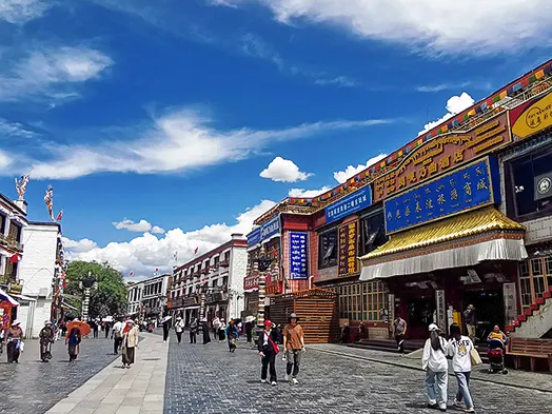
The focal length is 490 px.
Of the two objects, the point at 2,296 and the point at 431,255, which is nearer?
the point at 431,255

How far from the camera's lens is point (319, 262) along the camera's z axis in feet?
107

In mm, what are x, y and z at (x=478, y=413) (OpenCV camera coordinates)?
(3569, 3629, 8713)

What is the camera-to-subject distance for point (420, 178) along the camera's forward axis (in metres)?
22.5

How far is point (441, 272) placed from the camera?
21.1 metres

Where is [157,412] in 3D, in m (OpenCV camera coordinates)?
(-2.08, 3.61, 8.73)

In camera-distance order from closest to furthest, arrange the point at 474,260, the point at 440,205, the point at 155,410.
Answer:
the point at 155,410 < the point at 474,260 < the point at 440,205

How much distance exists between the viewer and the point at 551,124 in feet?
52.3

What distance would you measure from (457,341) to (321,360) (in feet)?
35.4

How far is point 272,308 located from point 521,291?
1854cm

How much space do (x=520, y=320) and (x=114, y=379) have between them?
11894 millimetres

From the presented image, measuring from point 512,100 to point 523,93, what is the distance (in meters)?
0.42

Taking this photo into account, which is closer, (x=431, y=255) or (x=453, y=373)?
(x=453, y=373)

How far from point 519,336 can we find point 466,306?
230 inches

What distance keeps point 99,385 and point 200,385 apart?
8.37ft

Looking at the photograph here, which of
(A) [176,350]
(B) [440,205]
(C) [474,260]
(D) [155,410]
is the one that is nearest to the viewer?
(D) [155,410]

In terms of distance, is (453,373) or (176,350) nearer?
(453,373)

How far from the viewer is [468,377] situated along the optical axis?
9060 millimetres

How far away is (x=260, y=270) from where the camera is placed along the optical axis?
37.7 metres

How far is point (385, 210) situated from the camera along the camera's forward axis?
82.0 feet

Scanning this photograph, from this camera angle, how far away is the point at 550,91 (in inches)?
641

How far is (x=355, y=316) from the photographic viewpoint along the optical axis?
91.5ft

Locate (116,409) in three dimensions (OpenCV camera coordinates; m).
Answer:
(-2.92, 3.71, 9.13)
